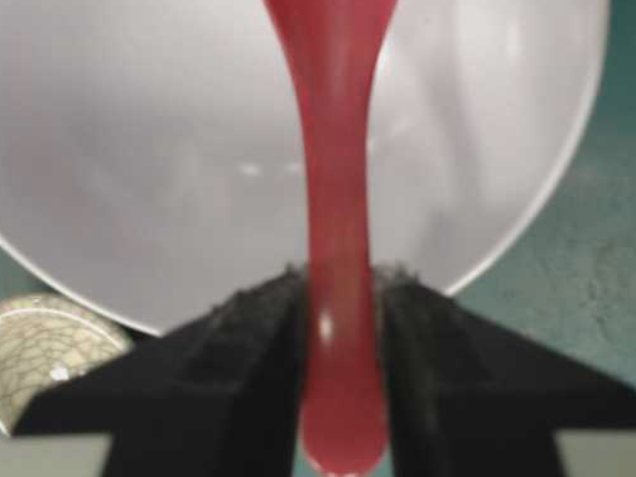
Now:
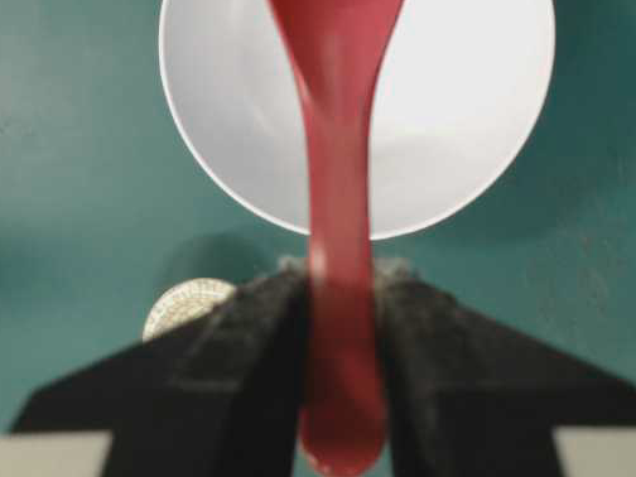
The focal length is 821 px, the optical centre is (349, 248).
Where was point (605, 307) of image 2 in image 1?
[600, 320]
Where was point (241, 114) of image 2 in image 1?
[63, 83]
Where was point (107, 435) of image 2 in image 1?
on the gripper
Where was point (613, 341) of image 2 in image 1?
[605, 358]
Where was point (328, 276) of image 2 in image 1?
moved
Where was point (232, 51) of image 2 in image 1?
out of view
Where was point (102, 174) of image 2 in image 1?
out of view
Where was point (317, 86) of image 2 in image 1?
moved
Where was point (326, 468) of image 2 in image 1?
moved
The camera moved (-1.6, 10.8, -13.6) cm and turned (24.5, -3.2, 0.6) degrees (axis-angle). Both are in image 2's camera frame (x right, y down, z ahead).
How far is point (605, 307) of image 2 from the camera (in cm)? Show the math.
Same point in image 1: (600, 320)
Lens distortion: small
Without the rotation = (600, 320) rotated by (-24.5, 3.2, -0.6) degrees = (696, 715)
Parallax in y = 715 − 307 = 408 px
Pixels from centre = 715 − 248 = 467 px
Depth = (focal length × move down − pixels from centre × move ahead) ÷ parallax = (821 × 10.8 − 467 × (-13.6)) ÷ 408 = (8866.8 − (-6351.2)) ÷ 408 = 15218 ÷ 408 = 37.3 cm
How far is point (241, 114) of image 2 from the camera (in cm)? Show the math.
Same point in image 1: (63, 83)
Lens distortion: small
Without the rotation = (63, 83) rotated by (-24.5, 3.2, -0.6) degrees = (112, 442)
Parallax in y = 442 − 114 = 328 px
Pixels from centre = 442 − 248 = 194 px
Depth = (focal length × move down − pixels from centre × move ahead) ÷ parallax = (821 × 10.8 − 194 × (-13.6)) ÷ 328 = (8866.8 − (-2638.4)) ÷ 328 = 11505.2 ÷ 328 = 35.1 cm
